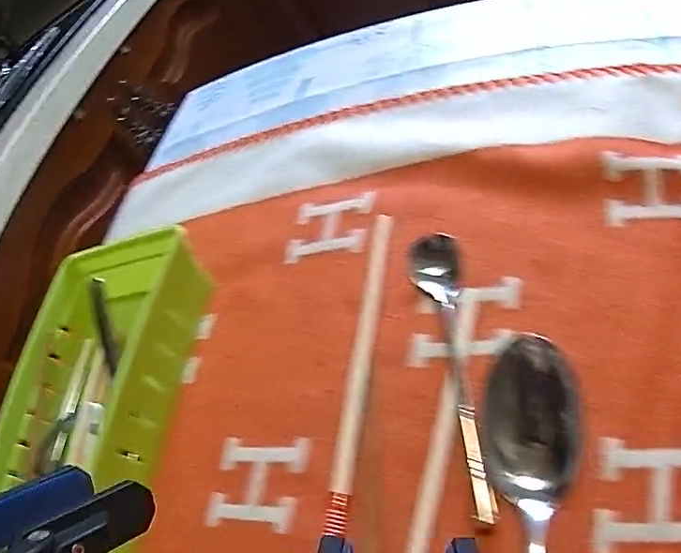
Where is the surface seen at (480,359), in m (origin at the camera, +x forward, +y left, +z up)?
(0.239, -0.060, -0.035)

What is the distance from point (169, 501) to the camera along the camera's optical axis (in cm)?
27.2

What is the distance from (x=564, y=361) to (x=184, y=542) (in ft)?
0.641

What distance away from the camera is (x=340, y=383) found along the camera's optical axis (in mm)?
265

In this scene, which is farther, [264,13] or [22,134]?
[264,13]

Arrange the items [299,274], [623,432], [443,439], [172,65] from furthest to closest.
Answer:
[172,65] → [299,274] → [443,439] → [623,432]

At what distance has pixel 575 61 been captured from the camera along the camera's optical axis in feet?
1.122

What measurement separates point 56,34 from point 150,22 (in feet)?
0.584

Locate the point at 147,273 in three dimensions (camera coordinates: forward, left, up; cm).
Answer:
(36.4, 12.6, 0.6)

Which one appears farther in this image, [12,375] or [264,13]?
[264,13]

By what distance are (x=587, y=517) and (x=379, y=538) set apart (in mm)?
83

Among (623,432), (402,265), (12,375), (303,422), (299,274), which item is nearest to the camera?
(623,432)

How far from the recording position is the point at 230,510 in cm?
25.1

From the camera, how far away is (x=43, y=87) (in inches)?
22.07

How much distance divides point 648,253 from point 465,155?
0.390 ft

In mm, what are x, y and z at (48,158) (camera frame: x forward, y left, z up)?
(541, 302, 138)

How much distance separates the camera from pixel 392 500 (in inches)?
8.61

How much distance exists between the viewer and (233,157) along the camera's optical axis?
0.430 metres

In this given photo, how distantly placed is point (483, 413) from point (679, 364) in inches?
3.27

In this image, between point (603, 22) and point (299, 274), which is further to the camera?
point (603, 22)

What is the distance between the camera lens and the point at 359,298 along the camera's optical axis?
290 millimetres

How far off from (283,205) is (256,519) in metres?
0.197

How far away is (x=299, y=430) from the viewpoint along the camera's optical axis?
0.852 feet
